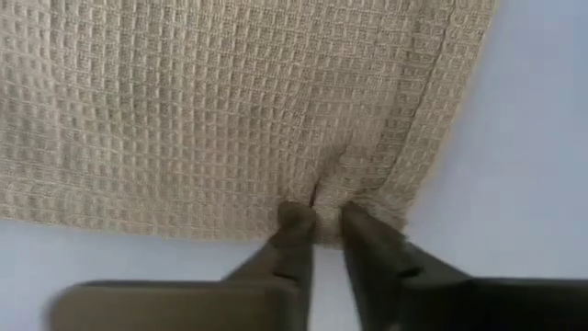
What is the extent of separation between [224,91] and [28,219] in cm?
8.1

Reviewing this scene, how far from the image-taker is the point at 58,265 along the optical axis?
110 millimetres

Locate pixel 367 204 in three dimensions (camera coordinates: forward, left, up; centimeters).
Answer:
(10.7, -2.6, -1.3)

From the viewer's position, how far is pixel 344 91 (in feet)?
0.320

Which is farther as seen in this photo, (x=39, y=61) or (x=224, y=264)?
(x=224, y=264)

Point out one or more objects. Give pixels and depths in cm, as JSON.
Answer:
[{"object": "towel", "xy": [230, 109], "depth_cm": 9.6}]

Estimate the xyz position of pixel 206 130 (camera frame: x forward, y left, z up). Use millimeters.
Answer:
(98, 30, 13)

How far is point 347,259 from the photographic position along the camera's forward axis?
0.091 m

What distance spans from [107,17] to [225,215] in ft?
0.233

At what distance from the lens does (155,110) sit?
94 millimetres

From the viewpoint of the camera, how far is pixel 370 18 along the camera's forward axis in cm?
9.1

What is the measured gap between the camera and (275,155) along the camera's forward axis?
0.103 m

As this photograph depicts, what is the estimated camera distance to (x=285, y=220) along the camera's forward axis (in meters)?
0.088

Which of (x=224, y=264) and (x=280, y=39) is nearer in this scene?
(x=280, y=39)

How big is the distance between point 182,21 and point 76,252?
9.1cm

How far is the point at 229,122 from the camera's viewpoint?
0.098m

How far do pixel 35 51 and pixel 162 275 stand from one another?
0.085 metres
